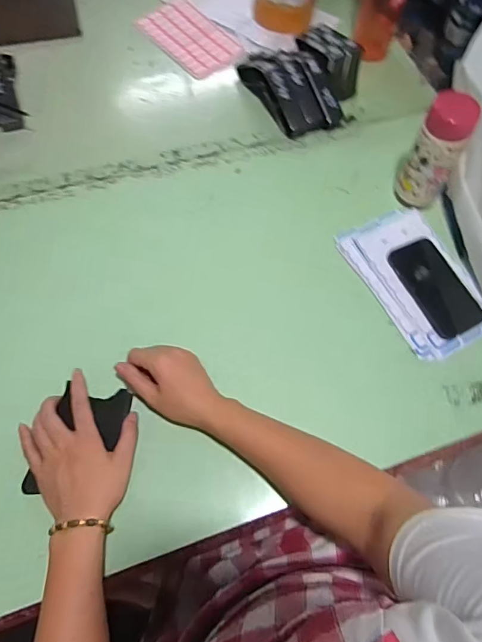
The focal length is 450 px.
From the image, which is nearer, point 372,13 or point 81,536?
point 81,536

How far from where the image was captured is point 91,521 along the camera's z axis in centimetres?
45.9

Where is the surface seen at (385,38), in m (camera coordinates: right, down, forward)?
(0.266, -0.520, 0.787)

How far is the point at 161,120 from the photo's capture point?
76.4 centimetres

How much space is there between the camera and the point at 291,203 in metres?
0.68

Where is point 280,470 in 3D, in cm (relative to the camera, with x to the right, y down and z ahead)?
(4.2, 15.4, 47.9)

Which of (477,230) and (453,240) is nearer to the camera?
(477,230)

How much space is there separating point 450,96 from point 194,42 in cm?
52.8

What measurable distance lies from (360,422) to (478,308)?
226mm

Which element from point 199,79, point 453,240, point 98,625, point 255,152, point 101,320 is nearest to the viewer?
point 98,625

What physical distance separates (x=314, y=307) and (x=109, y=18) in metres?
0.71

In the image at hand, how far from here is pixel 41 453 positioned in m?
0.51

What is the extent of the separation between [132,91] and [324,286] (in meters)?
0.50

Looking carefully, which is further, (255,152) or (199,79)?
(199,79)

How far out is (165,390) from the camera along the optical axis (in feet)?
1.71

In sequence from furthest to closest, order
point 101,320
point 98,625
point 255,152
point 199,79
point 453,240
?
point 199,79 > point 255,152 > point 453,240 > point 101,320 > point 98,625

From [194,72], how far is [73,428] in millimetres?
652

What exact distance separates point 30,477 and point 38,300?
214 mm

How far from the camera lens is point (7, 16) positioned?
0.92 m

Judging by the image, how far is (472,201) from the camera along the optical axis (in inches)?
23.10

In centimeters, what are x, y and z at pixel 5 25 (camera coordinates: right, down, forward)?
(-47.1, -59.5, 91.4)

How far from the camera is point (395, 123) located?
75.1cm

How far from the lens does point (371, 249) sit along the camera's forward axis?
25.06 inches
